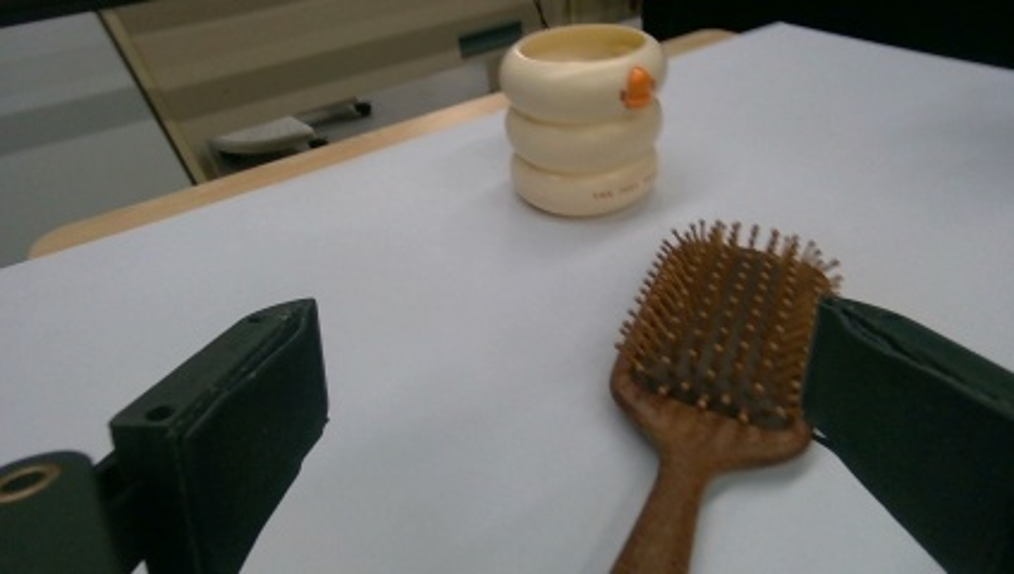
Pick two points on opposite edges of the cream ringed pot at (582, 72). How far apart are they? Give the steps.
Actual size ≈ 9.5 cm
Edge pixels: (501, 74), (663, 74)
Apparent size = 663 - 501 = 162 px
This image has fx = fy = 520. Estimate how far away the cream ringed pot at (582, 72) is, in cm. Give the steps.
Distance from the camera = focal length * actual size / apparent size = 520 * 9.5 / 162 = 30.5 cm
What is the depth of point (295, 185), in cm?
42.7
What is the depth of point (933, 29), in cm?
74.9
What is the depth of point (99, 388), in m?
0.271
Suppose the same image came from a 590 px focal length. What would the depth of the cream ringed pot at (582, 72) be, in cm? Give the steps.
Distance from the camera = focal length * actual size / apparent size = 590 * 9.5 / 162 = 34.6 cm
